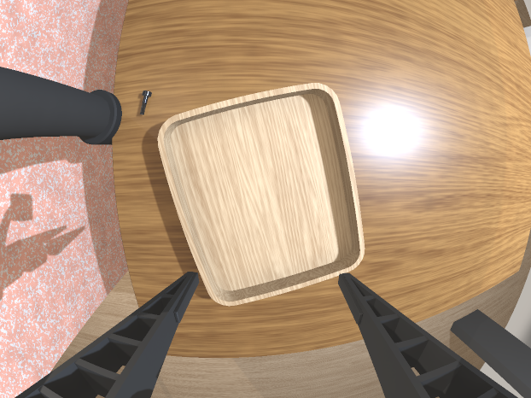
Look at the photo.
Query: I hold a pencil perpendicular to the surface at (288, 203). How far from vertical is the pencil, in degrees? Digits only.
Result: 0
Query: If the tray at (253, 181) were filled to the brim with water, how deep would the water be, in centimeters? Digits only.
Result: 3.2
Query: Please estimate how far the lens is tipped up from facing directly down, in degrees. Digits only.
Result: 13
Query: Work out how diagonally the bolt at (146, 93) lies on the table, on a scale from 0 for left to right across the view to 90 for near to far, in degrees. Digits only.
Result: 77
